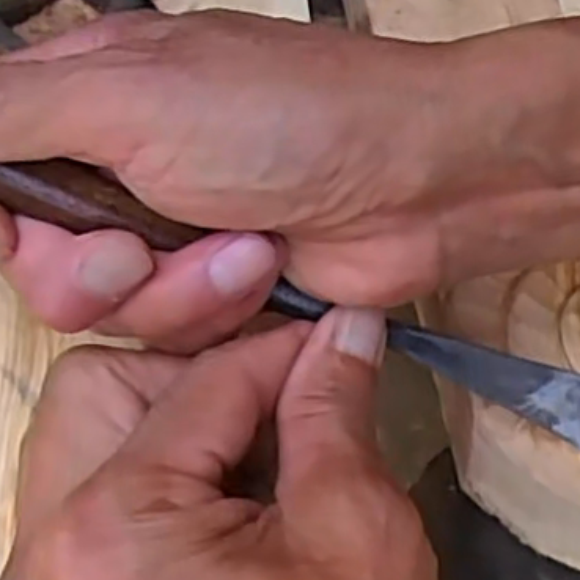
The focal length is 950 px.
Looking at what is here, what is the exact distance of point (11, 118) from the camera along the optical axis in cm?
20.1

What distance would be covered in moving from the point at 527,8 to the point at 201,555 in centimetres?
25.8

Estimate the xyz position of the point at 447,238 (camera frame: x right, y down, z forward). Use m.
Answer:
(0.037, -0.012, 0.218)

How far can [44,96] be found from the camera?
19.8 centimetres

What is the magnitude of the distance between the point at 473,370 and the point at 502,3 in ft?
0.556

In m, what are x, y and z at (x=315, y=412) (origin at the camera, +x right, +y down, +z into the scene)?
(0.006, 0.028, 0.219)

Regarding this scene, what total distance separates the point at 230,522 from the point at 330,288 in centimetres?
6.2

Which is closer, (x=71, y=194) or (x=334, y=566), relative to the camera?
(x=334, y=566)

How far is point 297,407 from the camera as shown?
0.728ft

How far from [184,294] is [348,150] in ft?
0.168

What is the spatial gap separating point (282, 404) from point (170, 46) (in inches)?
3.37

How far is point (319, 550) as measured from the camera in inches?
7.25

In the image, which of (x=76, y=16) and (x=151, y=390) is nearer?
(x=151, y=390)

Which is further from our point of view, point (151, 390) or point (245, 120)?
point (151, 390)

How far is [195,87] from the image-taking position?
0.193 m

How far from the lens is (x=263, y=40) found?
0.659 feet

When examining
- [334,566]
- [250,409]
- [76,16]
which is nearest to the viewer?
[334,566]

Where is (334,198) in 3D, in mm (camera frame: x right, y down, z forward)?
(9, -19, 201)

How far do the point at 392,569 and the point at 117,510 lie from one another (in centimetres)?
5.3

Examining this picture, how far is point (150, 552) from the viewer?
0.178 meters

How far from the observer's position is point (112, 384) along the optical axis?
0.225 metres

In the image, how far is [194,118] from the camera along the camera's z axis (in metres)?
0.192

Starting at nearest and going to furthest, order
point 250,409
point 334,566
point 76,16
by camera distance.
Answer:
point 334,566 → point 250,409 → point 76,16
